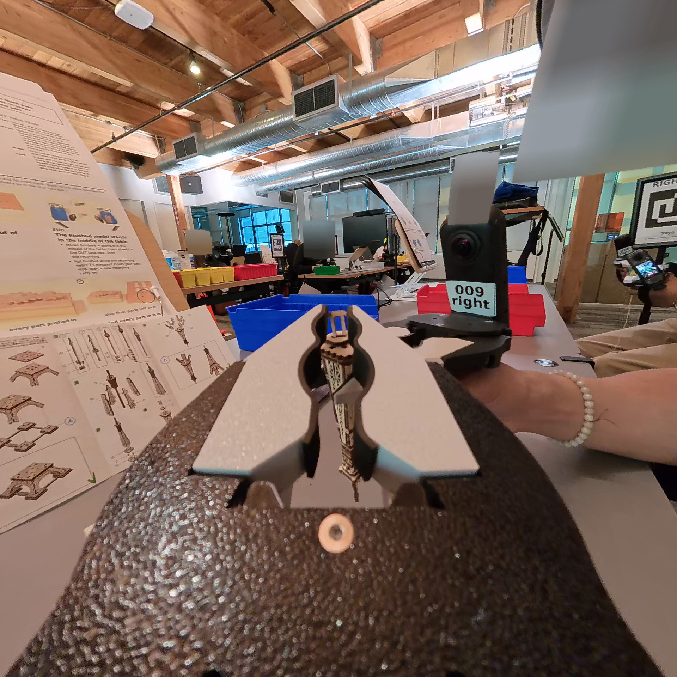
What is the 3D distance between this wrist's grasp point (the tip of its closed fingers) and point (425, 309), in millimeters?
645

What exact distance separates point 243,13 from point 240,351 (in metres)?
4.193

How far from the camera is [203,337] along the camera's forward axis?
1.323ft

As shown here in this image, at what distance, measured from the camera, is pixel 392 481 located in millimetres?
70

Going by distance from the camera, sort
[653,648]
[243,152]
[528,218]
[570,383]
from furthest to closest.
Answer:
[243,152] → [528,218] → [570,383] → [653,648]

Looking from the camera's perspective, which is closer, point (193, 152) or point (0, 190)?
point (0, 190)

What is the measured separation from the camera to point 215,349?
0.403 m

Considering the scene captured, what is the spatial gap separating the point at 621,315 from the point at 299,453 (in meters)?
4.726

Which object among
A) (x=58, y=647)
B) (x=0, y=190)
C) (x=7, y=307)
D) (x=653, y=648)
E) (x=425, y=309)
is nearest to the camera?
(x=58, y=647)

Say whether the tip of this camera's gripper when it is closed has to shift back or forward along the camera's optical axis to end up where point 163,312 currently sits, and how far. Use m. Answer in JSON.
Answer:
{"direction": "forward", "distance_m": 0.262}

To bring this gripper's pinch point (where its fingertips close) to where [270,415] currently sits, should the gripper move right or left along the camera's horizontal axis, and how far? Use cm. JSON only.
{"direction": "left", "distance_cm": 1.8}

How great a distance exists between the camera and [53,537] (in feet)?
0.744

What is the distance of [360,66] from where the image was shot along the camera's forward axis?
11.032 ft

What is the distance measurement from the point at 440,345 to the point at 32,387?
371 mm

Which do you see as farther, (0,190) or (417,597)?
(0,190)

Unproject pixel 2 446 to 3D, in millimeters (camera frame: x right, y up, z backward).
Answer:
(-290, -93, -245)

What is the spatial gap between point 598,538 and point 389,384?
0.243 m

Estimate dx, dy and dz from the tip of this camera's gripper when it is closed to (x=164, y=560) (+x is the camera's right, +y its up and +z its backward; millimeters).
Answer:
(-29, -51, 106)

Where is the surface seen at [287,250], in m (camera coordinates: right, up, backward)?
(-0.705, 1.230, -3.956)

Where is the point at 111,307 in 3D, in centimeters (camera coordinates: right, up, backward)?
(-29.5, 4.1, -36.9)

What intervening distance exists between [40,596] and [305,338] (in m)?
0.261

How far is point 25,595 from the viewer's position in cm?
18.7

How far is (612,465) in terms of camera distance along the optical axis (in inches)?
10.61

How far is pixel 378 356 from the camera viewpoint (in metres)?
0.099

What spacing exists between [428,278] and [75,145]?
282.8 centimetres

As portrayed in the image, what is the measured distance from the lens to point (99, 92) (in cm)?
401.1

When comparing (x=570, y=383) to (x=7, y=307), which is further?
(x=7, y=307)
